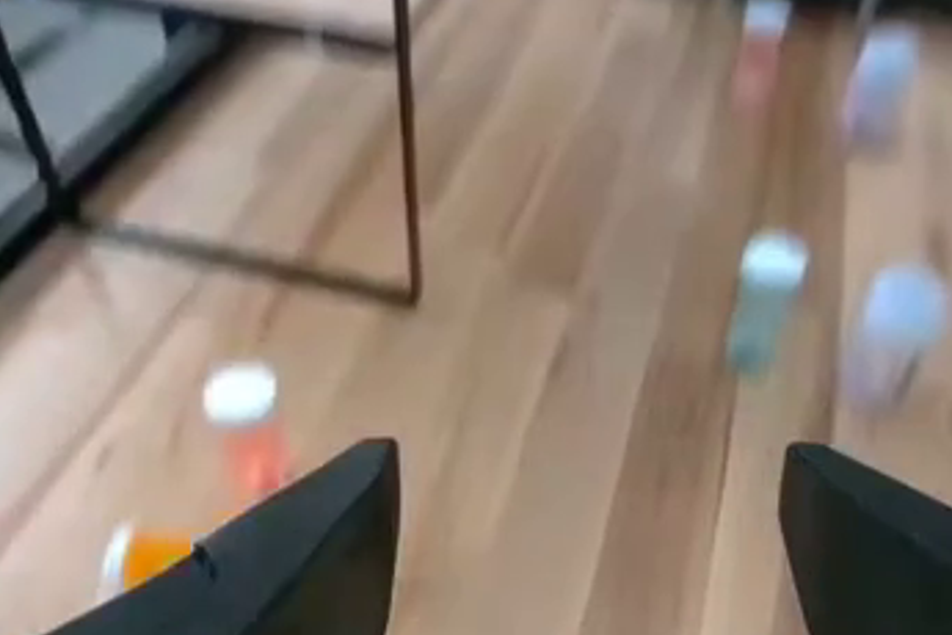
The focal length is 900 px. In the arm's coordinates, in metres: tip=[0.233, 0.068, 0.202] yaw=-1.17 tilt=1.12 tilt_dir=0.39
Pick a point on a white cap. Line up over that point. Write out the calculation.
White cap: at (241, 382)
Where the gripper would land: below the picture
Gap right in the picture ≈ -0.112 m
Gap up in the picture ≈ 0.150 m
Picture right, in the arm's axes = (cos(yaw), sin(yaw)) = (cos(-1.17), sin(-1.17)) = (0.390, -0.921)
Picture up, in the arm's axes = (-sin(yaw), cos(yaw)) = (0.921, 0.390)
Move = gap right · picture right + gap up · picture up = -0.112 · (0.390, -0.921) + 0.150 · (0.921, 0.390) = (0.094, 0.162) m
Goal = tip + move = (0.233, 0.068) + (0.094, 0.162) = (0.327, 0.230) m
Distance to move = √(0.094² + 0.162²) = 0.187 m
Lined up to begin with (within 0.02 m)? 0.187 ≥ 0.02, so no
